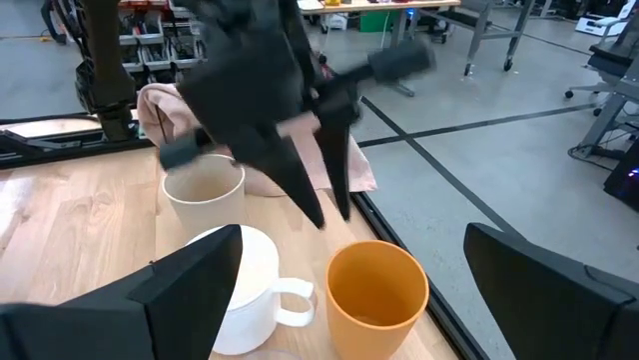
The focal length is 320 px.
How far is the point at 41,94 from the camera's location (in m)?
2.52

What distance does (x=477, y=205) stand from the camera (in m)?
1.78

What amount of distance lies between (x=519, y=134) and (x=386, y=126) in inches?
39.33

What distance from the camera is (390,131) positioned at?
240.0 centimetres

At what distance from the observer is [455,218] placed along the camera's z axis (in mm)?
1702

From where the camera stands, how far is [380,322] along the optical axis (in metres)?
0.32

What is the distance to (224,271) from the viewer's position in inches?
3.61

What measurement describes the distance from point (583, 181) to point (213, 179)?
239.1cm

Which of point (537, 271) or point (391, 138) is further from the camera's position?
point (391, 138)

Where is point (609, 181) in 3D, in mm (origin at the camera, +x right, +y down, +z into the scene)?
(1713, 3, 1892)

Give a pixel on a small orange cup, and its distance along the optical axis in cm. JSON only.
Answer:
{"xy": [378, 291], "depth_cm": 29.3}

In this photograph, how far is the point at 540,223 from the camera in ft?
5.54

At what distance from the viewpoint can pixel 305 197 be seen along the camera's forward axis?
0.23 m

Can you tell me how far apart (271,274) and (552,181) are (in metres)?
2.27

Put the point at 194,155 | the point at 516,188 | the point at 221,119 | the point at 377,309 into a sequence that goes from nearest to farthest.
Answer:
the point at 221,119, the point at 194,155, the point at 377,309, the point at 516,188

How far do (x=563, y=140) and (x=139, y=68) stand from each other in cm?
294.0

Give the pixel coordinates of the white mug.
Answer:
(241, 285)

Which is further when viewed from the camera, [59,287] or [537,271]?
[59,287]

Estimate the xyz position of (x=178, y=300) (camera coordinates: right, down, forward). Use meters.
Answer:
(-0.031, 0.026, 0.069)
